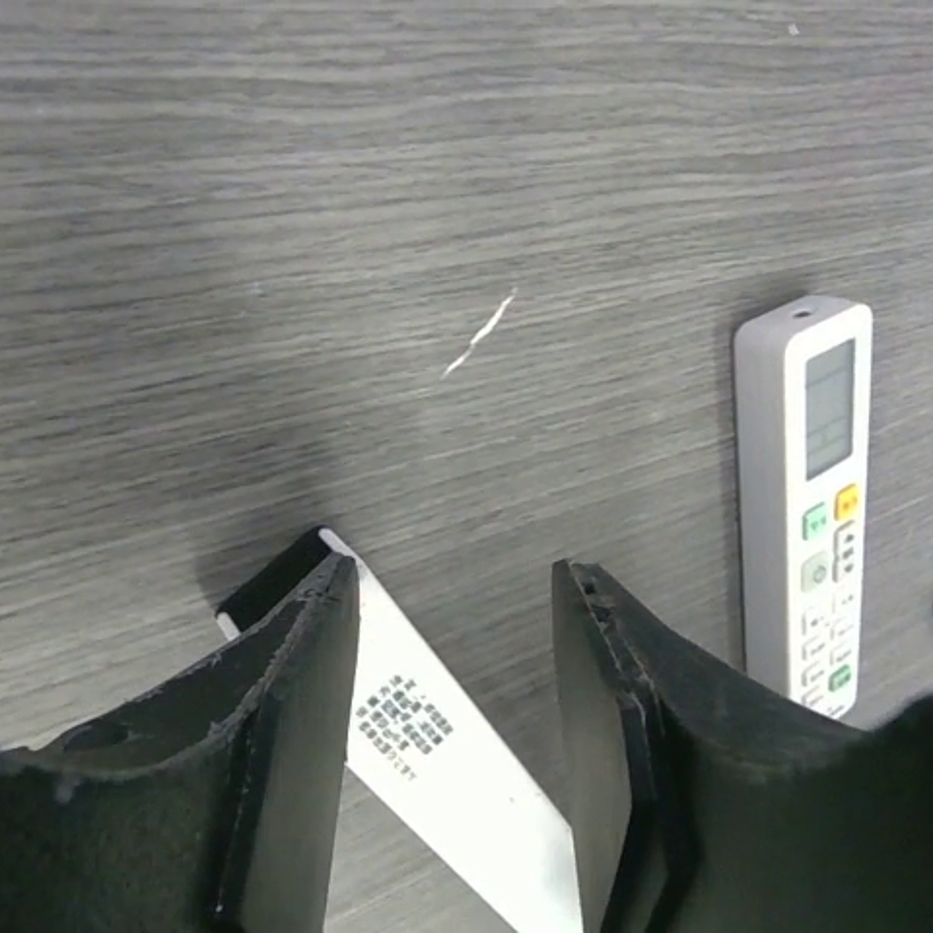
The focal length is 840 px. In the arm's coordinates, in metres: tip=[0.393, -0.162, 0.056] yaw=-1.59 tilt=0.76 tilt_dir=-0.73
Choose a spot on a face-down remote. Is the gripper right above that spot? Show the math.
Face-down remote: pixel (438, 760)
Spot straight below the gripper: (362, 497)
Error right in the image ≈ 0.005 m
Error up in the image ≈ -0.056 m
Image right, in the arm's axes = (cos(yaw), sin(yaw)) = (cos(-1.59), sin(-1.59)) = (-0.019, -1.000)
Image up, in the arm's axes = (-sin(yaw), cos(yaw)) = (1.000, -0.019)
Move = error right * image right + error up * image up = 0.005 * (-0.019, -1.000) + (-0.056) * (1.000, -0.019) = (-0.056, -0.004) m
New position = tip + move = (0.393, -0.162) + (-0.056, -0.004) = (0.337, -0.166) m
Distance to move = sqrt((-0.056)^2 + (-0.004)^2) = 0.056 m
Lined up (within 0.02 m)? 0.056 >= 0.02, so no
